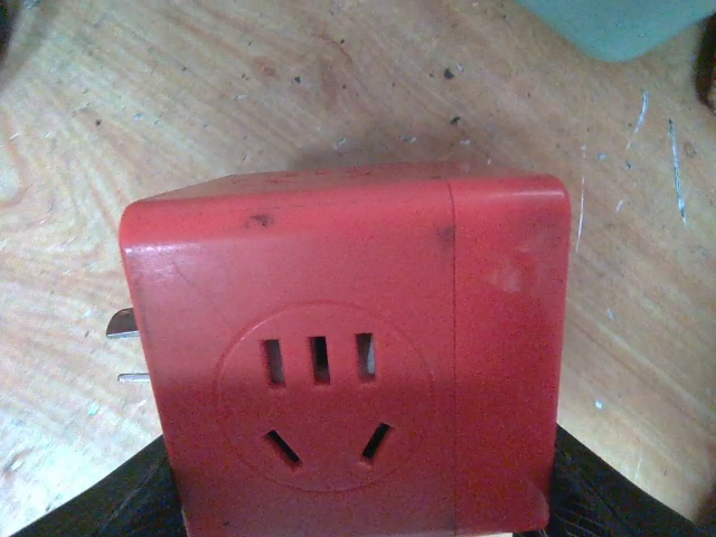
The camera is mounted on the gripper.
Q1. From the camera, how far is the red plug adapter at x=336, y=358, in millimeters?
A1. approx. 62 mm

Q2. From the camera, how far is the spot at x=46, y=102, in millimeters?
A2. approx. 124 mm

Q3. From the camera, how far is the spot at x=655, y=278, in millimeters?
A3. approx. 141 mm

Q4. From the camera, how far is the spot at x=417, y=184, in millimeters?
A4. approx. 60 mm

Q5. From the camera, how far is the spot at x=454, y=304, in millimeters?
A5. approx. 61 mm

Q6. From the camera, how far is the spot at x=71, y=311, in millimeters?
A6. approx. 122 mm

